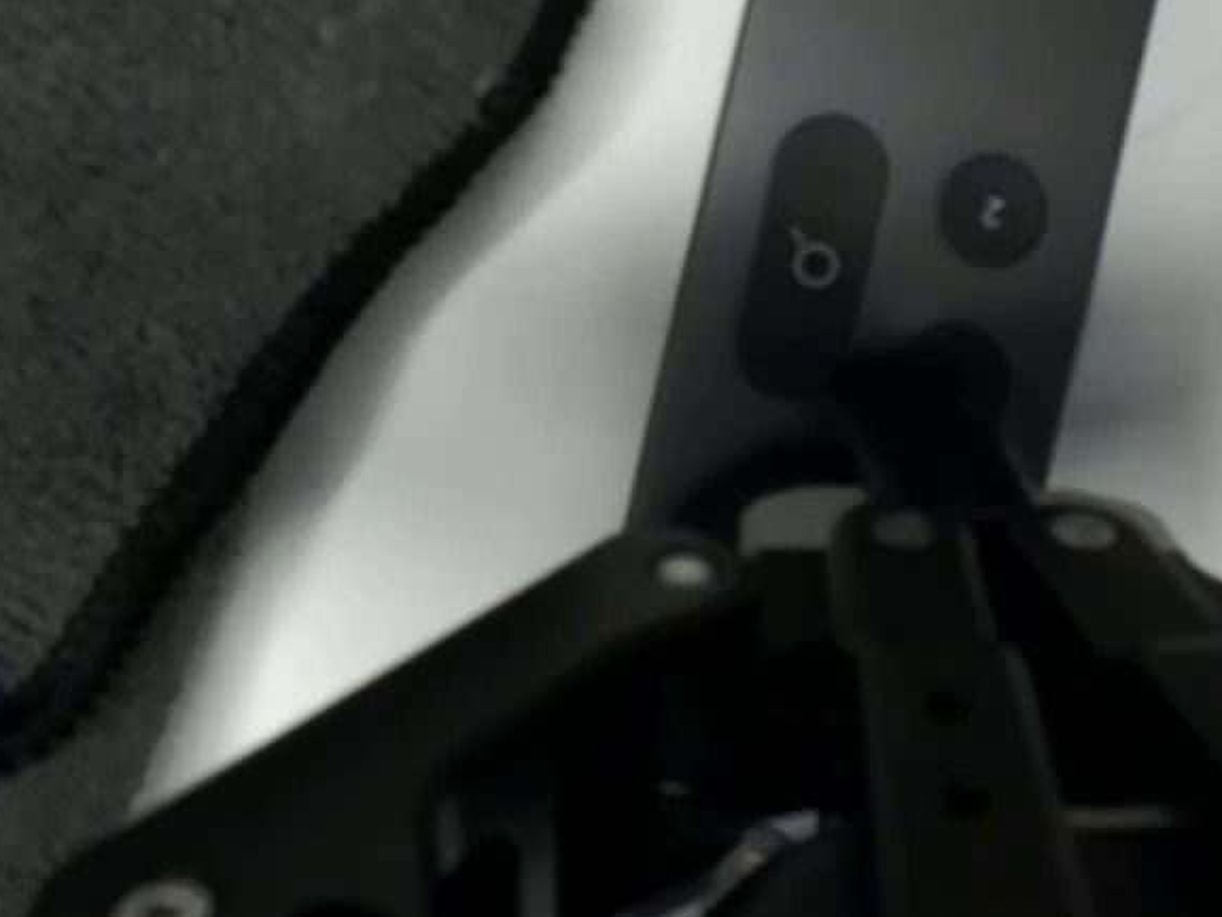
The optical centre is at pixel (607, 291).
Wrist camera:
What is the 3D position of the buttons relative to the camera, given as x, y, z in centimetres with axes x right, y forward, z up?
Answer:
[4.5, 18.2, 0.9]
